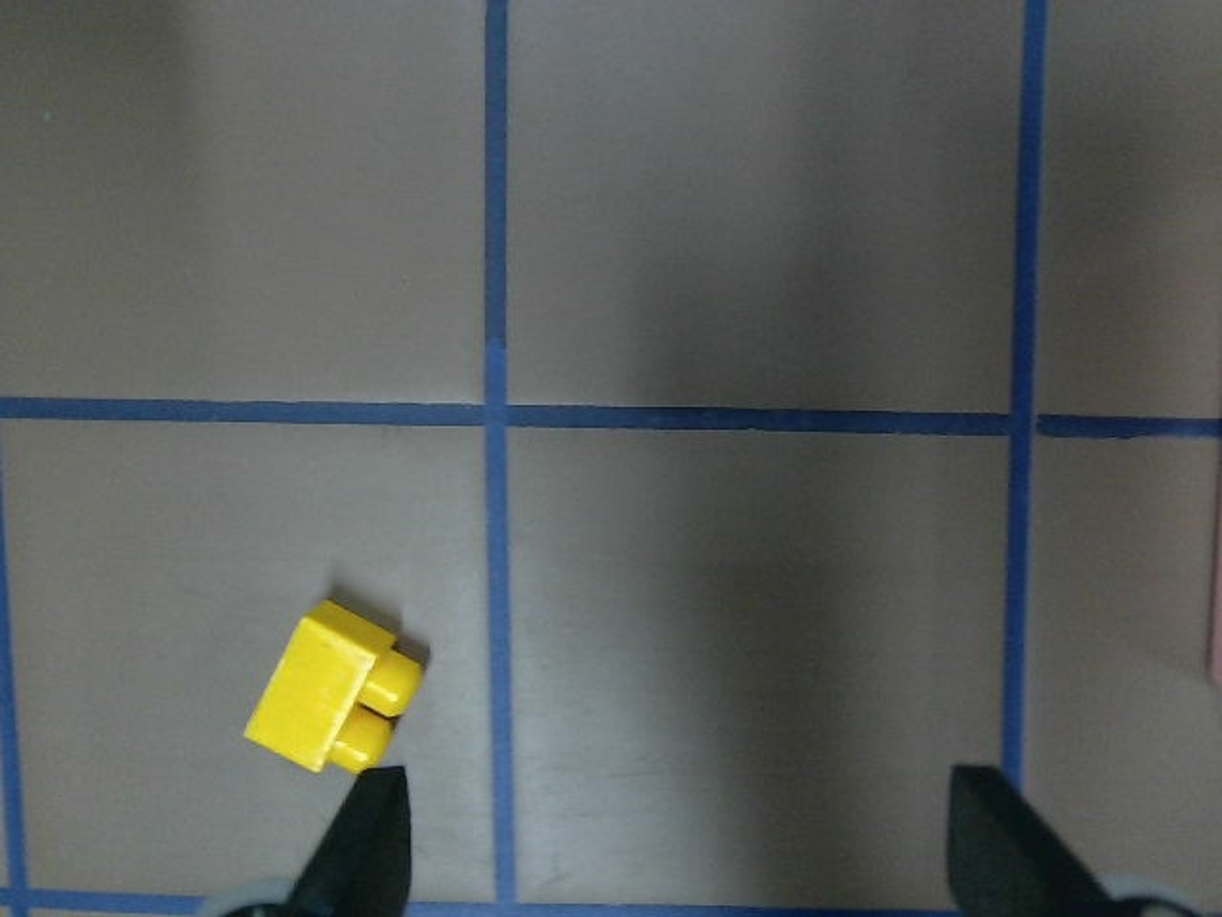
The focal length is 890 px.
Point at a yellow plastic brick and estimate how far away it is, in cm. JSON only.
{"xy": [337, 688], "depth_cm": 38.8}
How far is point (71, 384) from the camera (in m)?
0.410
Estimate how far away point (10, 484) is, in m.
0.415
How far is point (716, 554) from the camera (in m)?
0.411
